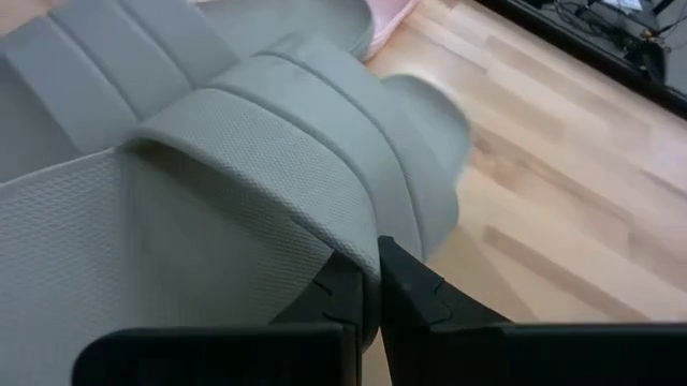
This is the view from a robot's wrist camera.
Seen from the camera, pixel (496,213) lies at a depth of 29 centimetres.
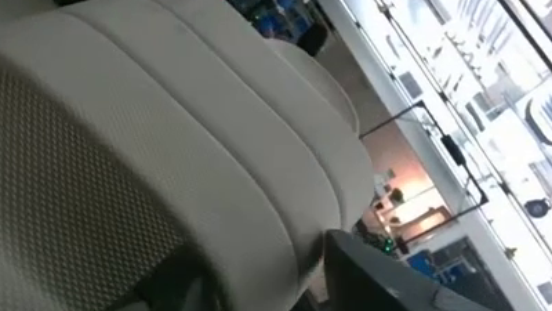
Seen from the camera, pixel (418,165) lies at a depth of 453 centimetres.
